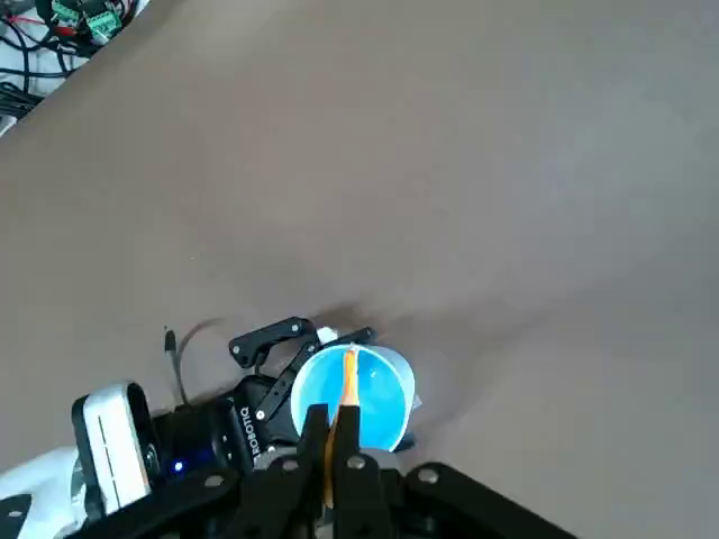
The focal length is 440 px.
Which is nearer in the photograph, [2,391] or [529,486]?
[529,486]

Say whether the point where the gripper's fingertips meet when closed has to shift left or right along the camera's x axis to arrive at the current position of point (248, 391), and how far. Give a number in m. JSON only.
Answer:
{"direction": "left", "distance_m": 0.072}

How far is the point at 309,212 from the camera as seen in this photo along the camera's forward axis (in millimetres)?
378

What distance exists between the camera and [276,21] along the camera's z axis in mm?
397

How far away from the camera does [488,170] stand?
0.338 meters

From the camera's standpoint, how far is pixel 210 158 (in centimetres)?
40.9

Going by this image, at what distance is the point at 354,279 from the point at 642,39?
27.7cm

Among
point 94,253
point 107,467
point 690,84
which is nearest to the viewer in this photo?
point 107,467

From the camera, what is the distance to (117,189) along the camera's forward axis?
0.438 m

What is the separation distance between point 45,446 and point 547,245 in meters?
0.520

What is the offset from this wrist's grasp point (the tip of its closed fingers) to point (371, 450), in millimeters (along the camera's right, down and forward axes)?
(12, 11, 2)

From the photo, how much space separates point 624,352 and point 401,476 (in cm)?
26.3

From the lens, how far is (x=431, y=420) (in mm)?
340

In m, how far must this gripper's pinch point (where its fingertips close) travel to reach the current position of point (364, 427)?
0.145

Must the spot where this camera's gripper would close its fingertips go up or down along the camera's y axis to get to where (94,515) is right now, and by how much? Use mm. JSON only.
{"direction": "down", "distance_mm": 79}

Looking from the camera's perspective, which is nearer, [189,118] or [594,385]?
[594,385]

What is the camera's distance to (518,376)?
1.064 feet

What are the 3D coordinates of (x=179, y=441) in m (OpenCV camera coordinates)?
(-0.123, 0.116, 0.293)

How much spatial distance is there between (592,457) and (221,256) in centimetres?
34.0

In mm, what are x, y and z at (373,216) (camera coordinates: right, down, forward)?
(10, -46, 362)

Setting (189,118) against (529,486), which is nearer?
(529,486)

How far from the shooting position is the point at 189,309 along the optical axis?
40.6 cm

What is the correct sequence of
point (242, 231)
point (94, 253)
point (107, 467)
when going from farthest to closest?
1. point (94, 253)
2. point (242, 231)
3. point (107, 467)

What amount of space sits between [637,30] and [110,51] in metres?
0.484

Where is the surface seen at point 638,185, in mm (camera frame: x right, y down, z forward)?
(199, -61, 309)

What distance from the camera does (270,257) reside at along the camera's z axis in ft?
1.265

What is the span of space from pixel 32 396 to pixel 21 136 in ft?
0.934
